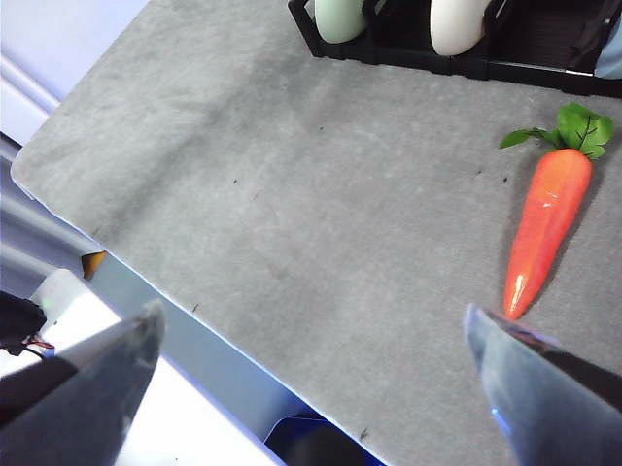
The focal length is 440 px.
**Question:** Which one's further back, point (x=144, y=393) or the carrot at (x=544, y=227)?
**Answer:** The carrot at (x=544, y=227)

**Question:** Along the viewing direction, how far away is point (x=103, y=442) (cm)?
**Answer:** About 9.9 centimetres

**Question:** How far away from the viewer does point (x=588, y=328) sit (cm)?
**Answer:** About 31.6 centimetres

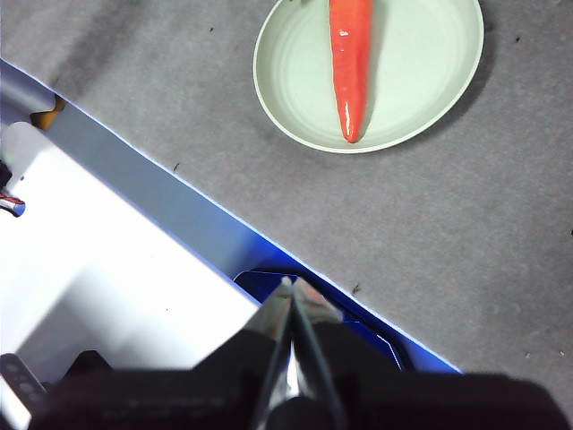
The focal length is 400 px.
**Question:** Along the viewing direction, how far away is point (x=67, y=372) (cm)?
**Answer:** About 39.0 centimetres

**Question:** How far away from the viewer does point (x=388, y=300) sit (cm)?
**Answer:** About 31.9 centimetres

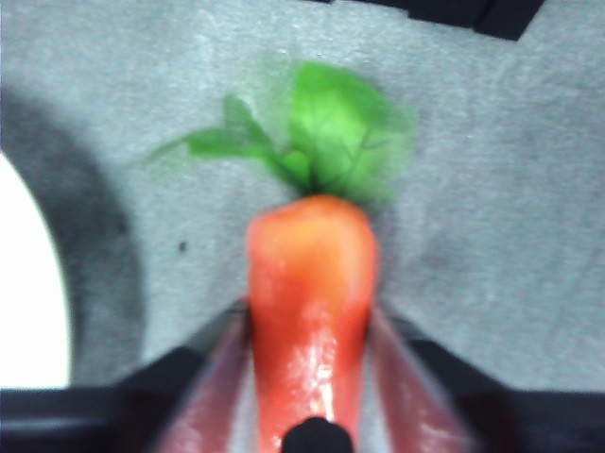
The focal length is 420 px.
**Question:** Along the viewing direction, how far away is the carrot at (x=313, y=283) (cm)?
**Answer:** About 11.7 centimetres

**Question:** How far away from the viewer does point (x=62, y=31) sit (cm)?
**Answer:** About 17.3 centimetres

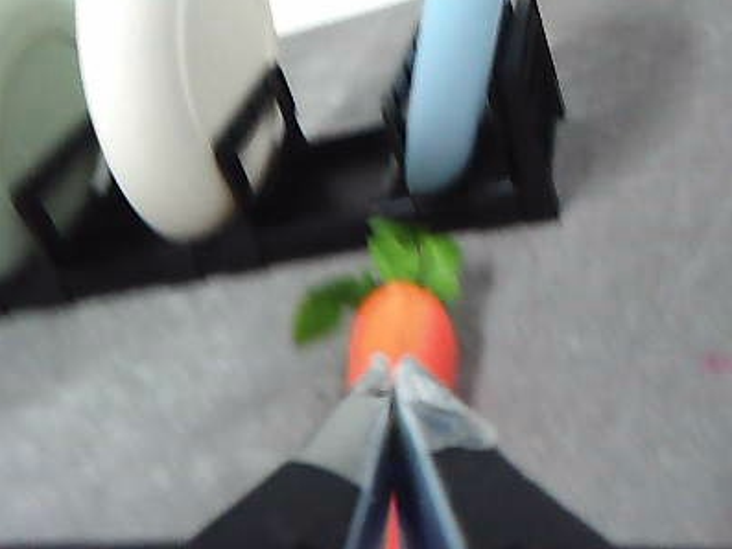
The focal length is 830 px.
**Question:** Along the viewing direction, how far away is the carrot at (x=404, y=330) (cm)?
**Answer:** About 31.9 centimetres

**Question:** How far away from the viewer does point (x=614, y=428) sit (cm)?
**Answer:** About 29.0 centimetres

